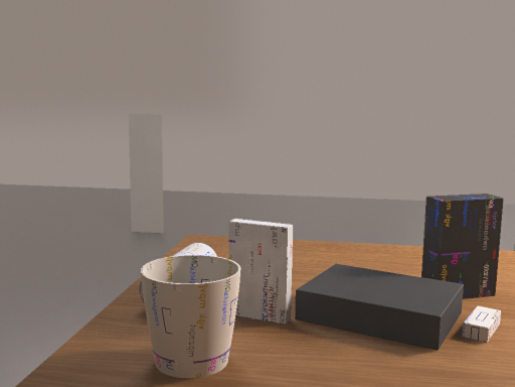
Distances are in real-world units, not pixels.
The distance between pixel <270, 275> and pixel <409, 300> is 15.2 centimeters.
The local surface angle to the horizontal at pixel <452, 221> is 90 deg.
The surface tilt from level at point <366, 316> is 90 deg.
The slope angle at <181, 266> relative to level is 86 deg.
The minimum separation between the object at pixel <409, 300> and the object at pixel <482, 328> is 1.4 centimeters.
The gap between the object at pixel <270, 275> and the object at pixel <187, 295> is 7.6 centimeters.
